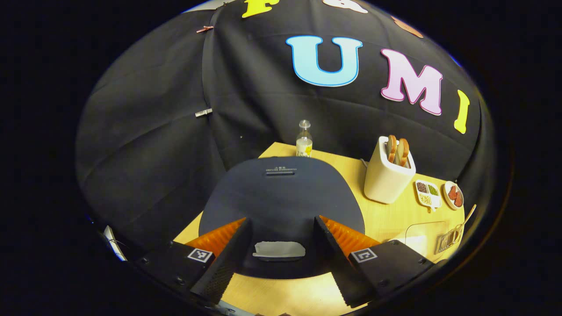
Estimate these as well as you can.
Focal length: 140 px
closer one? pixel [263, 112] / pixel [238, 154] pixel [263, 112]
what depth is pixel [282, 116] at about 63.4 cm
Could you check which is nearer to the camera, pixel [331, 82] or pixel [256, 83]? pixel [331, 82]
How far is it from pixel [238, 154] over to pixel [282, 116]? about 40.8 cm
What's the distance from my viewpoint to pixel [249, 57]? about 48.8 cm
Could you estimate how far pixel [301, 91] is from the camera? about 54.8 cm
